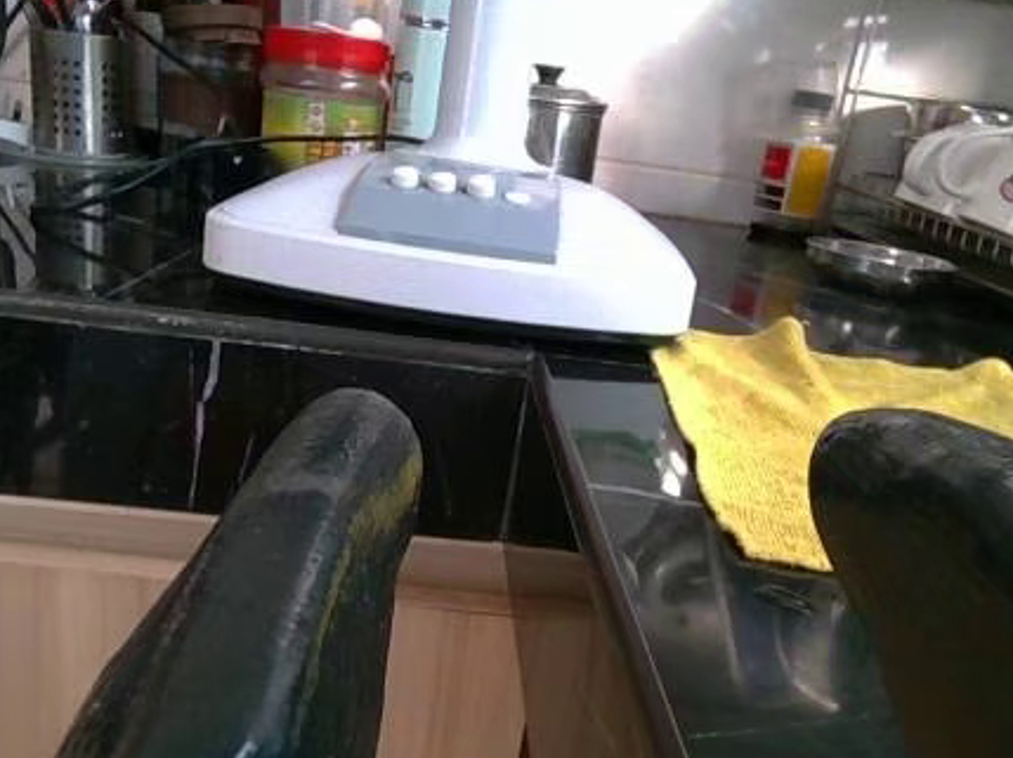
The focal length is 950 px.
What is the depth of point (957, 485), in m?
0.076
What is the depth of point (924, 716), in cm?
8.1
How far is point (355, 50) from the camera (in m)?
0.721
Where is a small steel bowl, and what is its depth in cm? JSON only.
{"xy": [879, 268], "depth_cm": 68.2}
